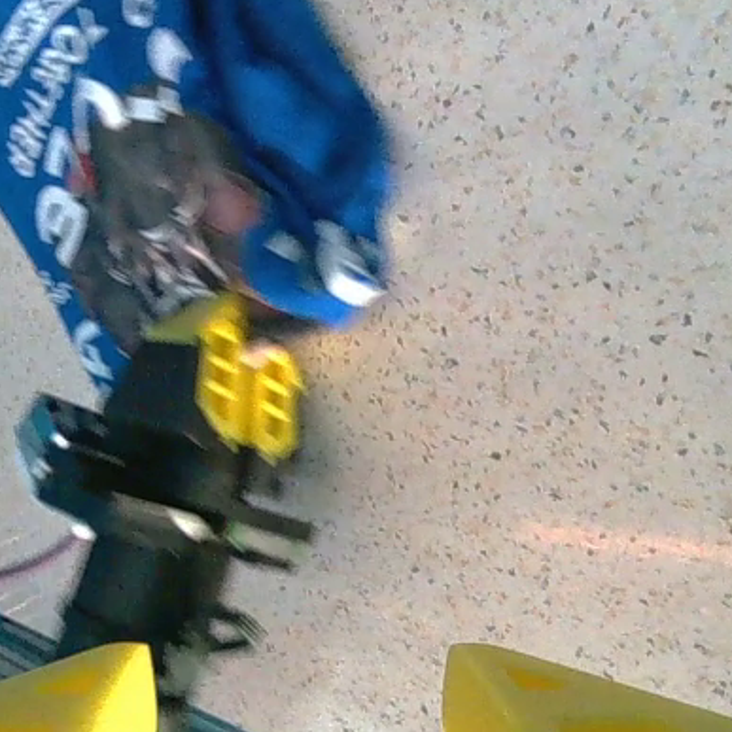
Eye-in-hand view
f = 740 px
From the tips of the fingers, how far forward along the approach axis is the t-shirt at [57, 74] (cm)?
28.3 centimeters ahead.
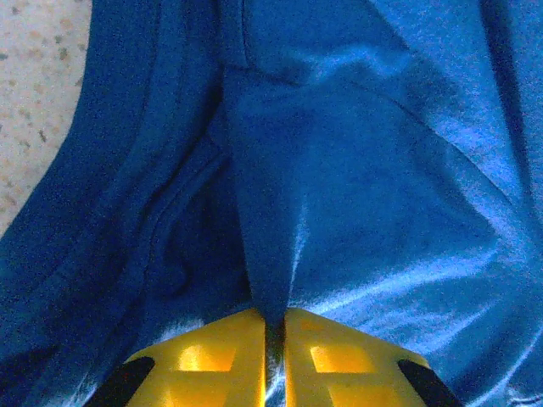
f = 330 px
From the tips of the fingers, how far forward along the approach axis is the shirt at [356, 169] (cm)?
3.1 centimeters ahead.
